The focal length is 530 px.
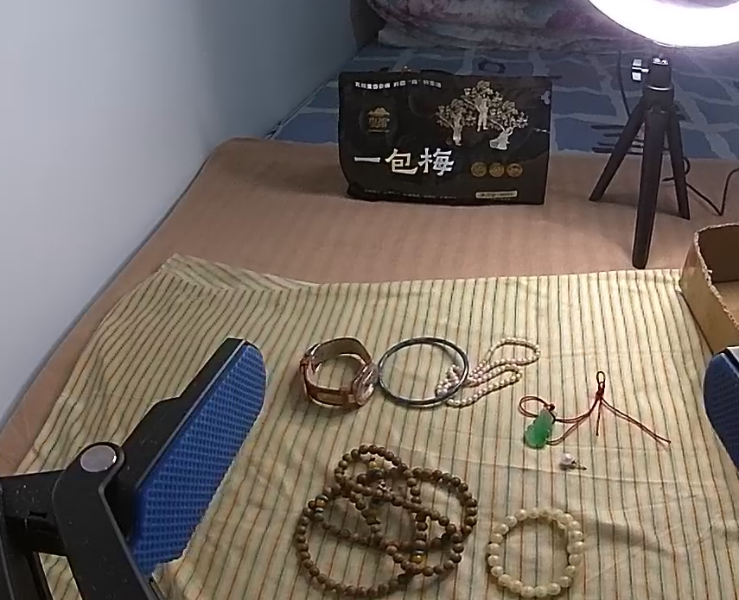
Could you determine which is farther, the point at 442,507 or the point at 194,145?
the point at 194,145

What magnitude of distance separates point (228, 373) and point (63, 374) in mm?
419

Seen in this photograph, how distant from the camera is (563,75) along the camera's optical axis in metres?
0.961

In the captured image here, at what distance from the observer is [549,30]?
3.546 ft

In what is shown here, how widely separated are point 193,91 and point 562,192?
0.495 meters

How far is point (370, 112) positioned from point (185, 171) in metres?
0.269

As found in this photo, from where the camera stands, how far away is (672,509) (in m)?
0.285

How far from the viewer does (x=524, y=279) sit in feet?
1.560

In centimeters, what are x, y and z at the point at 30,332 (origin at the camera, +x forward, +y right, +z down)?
(43.7, -32.7, 4.8)

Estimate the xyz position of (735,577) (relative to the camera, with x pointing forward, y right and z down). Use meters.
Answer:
(0.236, 0.203, 0.185)

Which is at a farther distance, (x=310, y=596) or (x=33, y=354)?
(x=33, y=354)

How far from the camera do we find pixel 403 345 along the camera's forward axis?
43.6 cm

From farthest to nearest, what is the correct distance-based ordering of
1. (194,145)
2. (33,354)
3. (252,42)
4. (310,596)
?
(252,42)
(194,145)
(33,354)
(310,596)

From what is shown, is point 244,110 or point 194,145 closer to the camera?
point 194,145

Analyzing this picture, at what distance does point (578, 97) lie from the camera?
86.4cm

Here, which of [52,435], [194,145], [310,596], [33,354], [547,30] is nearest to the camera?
[310,596]

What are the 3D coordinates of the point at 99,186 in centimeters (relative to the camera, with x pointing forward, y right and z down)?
(51.4, -29.6, -10.5)

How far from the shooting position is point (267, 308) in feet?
1.595

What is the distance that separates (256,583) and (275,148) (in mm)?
577

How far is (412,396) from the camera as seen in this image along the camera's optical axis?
396mm

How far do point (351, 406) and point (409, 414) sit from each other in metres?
0.043

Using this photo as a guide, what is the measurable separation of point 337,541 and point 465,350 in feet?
0.614

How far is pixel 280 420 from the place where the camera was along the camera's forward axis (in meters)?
0.388
